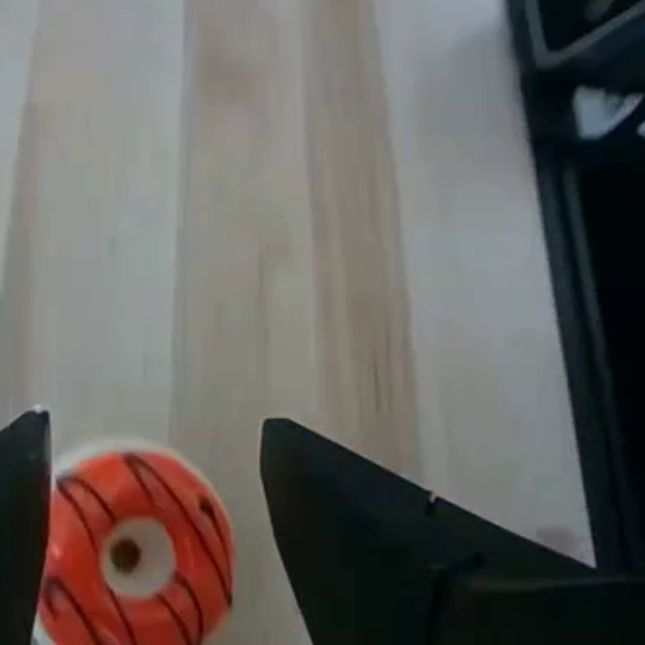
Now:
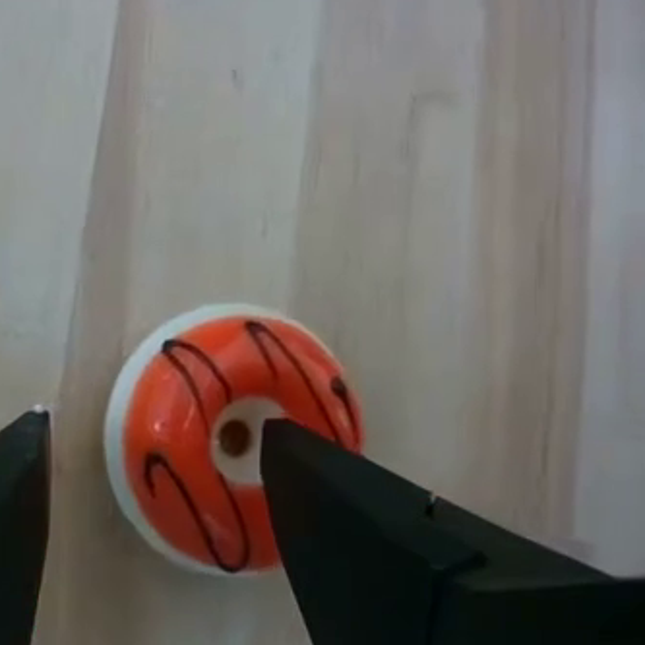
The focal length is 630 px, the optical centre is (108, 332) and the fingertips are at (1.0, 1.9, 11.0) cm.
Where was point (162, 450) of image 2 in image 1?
[60, 574]
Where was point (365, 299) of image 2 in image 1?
[233, 425]
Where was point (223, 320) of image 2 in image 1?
[108, 455]
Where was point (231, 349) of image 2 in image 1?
[114, 482]
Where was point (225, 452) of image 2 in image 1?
[117, 569]
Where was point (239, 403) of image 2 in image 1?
[123, 527]
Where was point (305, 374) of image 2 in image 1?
[177, 498]
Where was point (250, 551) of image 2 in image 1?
out of view
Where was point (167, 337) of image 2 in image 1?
[62, 475]
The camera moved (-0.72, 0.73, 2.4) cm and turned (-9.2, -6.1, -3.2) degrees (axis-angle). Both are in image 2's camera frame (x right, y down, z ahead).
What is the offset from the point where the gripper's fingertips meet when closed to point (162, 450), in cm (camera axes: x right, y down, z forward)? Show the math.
Match in image 1: (60, 574)
Lens distortion: small
Corrected for the turn = (60, 574) rotated by (9.2, 6.1, 3.2) degrees = (118, 462)
Parallax in x = 118 - 162 = -44 px
Pixels from centre = 118 - 108 = 10 px
Depth = (focal length · move right - pixels from centre · move ahead) / parallax = (630 · (-0.72) - 10 · 2.4) / (-44) = (-453.6 - 24) / (-44) = -477.6 / (-44) = 10.9 cm
Right of the camera = (x - centre x) · depth / focal length = (162 - 108) · 10.9 / 630 = 0.9 cm
Down from the camera = (y - centre y) · depth / focal length = (450 - 332) · 10.9 / 630 = 2.0 cm
Offset = (right, down, depth) - fingertips = (0.9, 2.0, 10.9) - (1.0, 1.9, 11.0) = (-0.1, 0.1, -0.1) cm
If I closed now, would that point be between the fingertips? yes
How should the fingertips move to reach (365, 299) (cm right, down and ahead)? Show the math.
Match in image 1: (233, 425)
Lens distortion: small
Corrected for the turn = (233, 425) rotated by (9.2, 6.1, 3.2) degrees = (300, 333)
Parallax in x = 300 - 365 = -65 px
Pixels from centre = 300 - 108 = 192 px
Depth = (focal length · move right - pixels from centre · move ahead) / parallax = (630 · (-0.72) - 192 · 2.4) / (-65) = (-453.6 - 460.8) / (-65) = -914.4 / (-65) = 14.1 cm
Right of the camera = (x - centre x) · depth / focal length = (365 - 108) · 14.1 / 630 = 5.8 cm
Down from the camera = (y - centre y) · depth / focal length = (299 - 332) · 14.1 / 630 = -0.7 cm
Offset = (right, down, depth) - fingertips = (5.8, -0.7, 14.1) - (1.0, 1.9, 11.0) = (4.8, -2.6, 3.1) cm
If I closed now, would that point be between the fingertips? no
